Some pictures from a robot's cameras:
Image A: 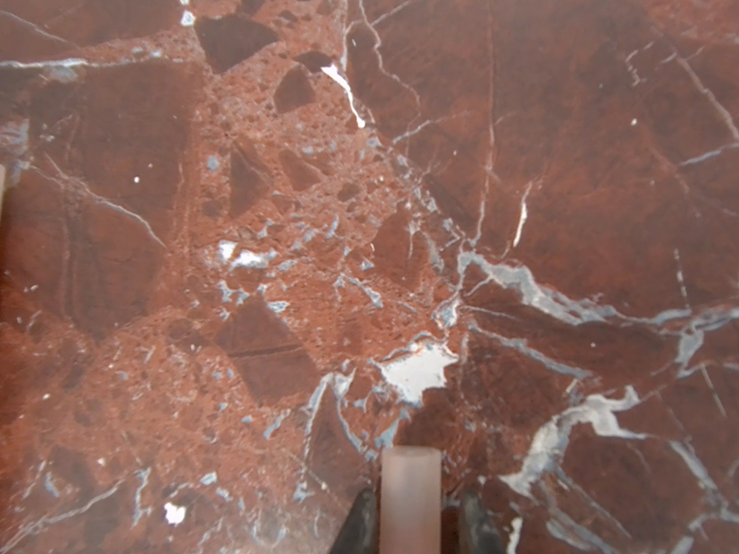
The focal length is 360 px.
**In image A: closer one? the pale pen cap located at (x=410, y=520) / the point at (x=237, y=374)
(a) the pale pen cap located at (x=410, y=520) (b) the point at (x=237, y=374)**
(a)

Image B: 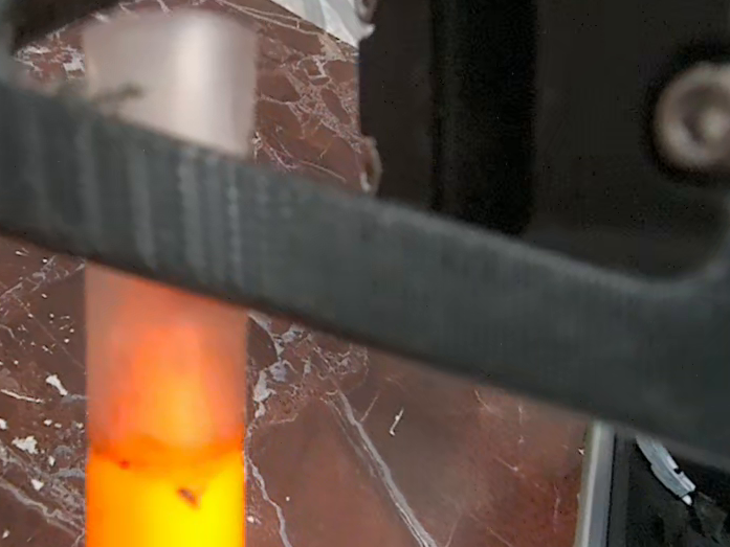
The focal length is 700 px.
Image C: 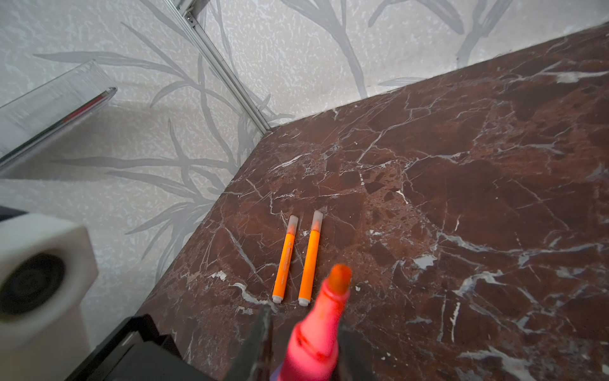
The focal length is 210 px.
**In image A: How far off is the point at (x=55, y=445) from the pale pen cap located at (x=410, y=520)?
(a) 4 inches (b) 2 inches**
(a)

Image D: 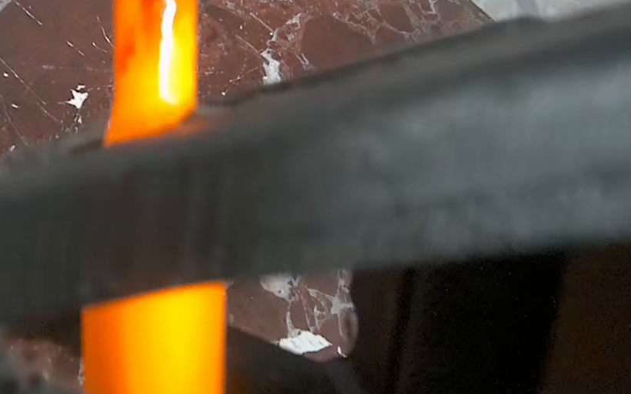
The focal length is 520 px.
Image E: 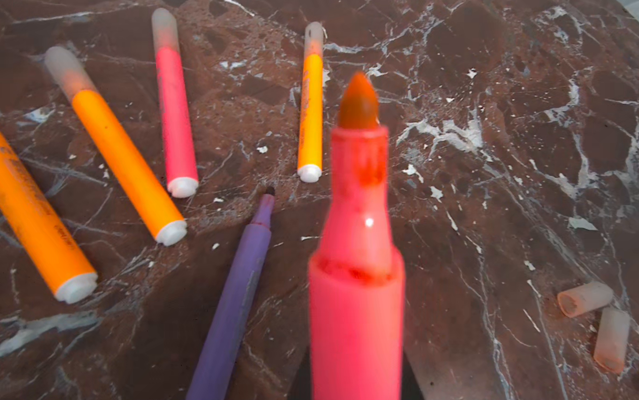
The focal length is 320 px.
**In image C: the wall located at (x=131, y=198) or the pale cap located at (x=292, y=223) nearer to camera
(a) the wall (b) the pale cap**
(b)

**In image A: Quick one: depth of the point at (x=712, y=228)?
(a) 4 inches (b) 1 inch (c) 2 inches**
(a)

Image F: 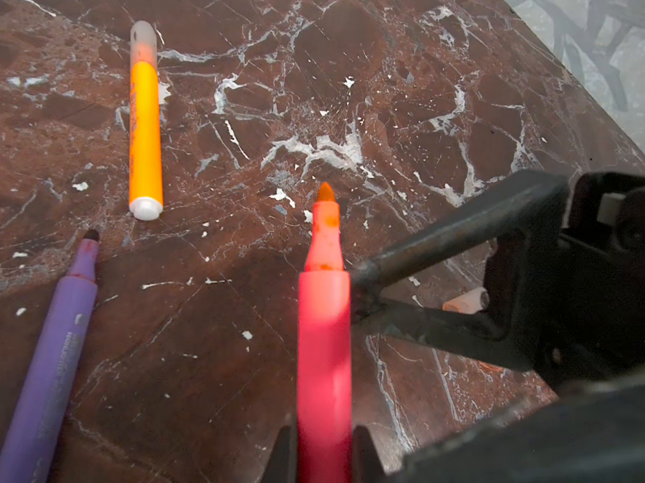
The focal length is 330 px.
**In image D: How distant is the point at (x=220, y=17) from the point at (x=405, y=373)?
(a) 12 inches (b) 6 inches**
(a)

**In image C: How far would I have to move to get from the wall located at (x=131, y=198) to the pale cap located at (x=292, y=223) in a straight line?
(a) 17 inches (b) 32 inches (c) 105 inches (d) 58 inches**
(a)

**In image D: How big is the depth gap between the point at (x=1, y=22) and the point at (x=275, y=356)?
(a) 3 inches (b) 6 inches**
(b)

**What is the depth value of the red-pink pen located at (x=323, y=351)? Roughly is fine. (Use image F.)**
3 inches

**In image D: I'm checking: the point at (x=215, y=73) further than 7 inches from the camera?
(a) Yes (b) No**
(a)

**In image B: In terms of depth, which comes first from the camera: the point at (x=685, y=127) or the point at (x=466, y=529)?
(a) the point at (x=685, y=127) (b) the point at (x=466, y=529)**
(a)

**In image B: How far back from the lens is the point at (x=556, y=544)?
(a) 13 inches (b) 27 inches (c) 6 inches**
(a)

